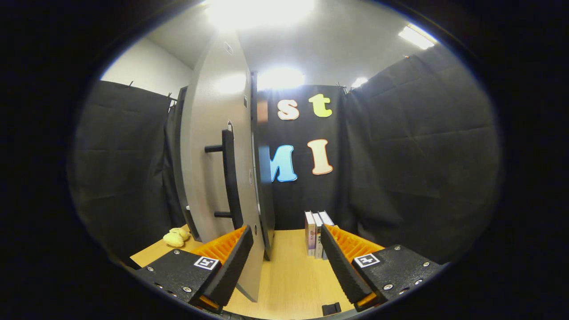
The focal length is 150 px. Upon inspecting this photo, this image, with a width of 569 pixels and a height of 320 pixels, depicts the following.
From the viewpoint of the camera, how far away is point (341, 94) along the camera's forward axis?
1.205 metres

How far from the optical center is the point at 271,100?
1141 mm

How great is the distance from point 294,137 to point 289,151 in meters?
0.133

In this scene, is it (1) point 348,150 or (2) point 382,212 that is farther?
(1) point 348,150

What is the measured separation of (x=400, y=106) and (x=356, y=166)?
2.068ft

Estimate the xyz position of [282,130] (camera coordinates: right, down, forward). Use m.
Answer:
(-0.044, -0.326, 1.123)

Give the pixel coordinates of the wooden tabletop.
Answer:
[286,275]

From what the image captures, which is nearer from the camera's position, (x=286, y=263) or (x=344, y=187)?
(x=286, y=263)

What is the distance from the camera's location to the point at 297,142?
3.682 ft

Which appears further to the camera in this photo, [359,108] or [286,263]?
[359,108]

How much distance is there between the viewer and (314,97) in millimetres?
1176

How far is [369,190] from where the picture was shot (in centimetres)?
91.9

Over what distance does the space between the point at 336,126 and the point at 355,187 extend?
60.8 centimetres

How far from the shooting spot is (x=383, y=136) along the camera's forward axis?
797 millimetres

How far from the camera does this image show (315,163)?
1117 millimetres

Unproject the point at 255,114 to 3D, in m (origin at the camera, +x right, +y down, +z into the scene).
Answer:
(-0.113, -0.200, 0.458)

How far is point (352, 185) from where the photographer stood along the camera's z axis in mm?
1077

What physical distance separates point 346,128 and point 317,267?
117.1 cm
